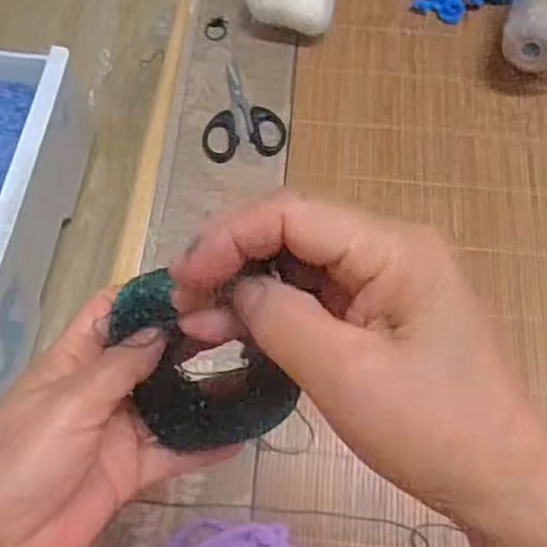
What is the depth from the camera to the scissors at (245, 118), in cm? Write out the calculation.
Opposite edges: (228, 63), (228, 162)
Actual size parallel to the image plane: about 9.5 cm
Size in pixels = 162 - 63 = 99 px
Focal length: about 680 px
Distance = focal length * actual size / size in pixels = 680 * 9.5 / 99 = 65.3 cm
